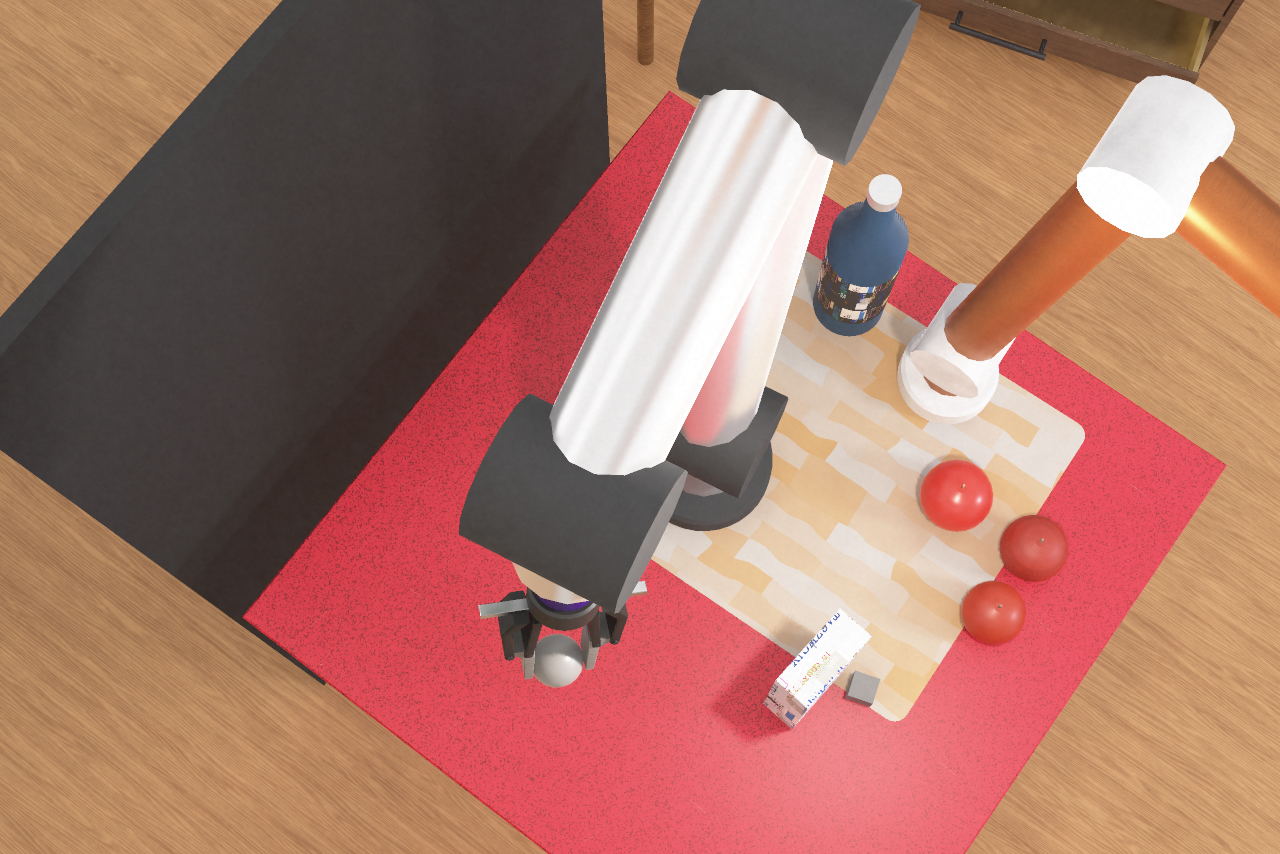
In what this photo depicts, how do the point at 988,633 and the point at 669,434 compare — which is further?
the point at 988,633

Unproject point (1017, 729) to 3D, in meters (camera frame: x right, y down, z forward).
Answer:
(0.378, 0.303, 1.747)

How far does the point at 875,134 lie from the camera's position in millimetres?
2947

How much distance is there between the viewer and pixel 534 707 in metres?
1.755

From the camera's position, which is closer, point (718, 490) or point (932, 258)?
point (718, 490)

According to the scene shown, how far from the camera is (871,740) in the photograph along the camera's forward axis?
1.745 metres

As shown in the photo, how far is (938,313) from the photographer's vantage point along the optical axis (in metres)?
1.723

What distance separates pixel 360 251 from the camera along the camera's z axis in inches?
68.12

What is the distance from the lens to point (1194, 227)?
1230 millimetres

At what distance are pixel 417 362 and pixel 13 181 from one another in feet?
3.884

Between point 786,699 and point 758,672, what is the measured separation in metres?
0.141

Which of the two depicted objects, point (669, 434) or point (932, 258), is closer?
point (669, 434)

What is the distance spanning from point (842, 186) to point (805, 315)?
3.625 feet

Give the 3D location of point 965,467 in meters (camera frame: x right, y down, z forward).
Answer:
(0.327, 0.041, 1.756)

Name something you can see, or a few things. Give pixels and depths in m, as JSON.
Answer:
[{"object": "cube", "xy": [862, 688], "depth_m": 1.732}, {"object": "bottle", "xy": [862, 260], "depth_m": 1.668}]

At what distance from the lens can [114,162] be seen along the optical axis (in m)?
2.938

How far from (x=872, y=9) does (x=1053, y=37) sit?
189.1cm

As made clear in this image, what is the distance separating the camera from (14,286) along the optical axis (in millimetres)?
2878
